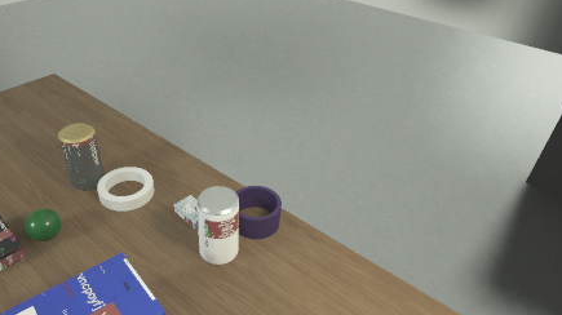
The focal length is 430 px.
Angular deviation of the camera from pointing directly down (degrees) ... 54
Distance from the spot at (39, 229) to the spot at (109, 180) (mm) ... 174
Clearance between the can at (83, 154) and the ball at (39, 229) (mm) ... 93
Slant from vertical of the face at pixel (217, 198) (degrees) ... 90
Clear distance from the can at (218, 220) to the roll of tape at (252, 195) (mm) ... 19
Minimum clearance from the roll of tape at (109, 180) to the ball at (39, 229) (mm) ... 83
